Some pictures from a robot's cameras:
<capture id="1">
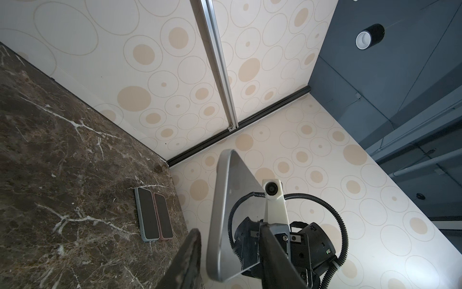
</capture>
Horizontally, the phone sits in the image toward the left.
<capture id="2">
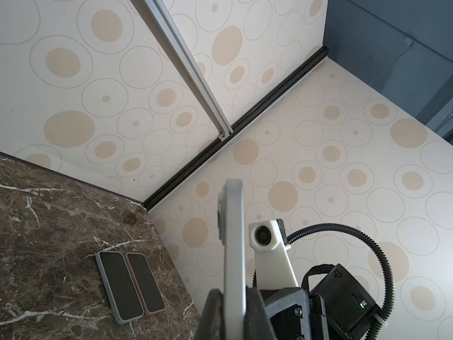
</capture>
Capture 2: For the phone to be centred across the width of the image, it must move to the right.
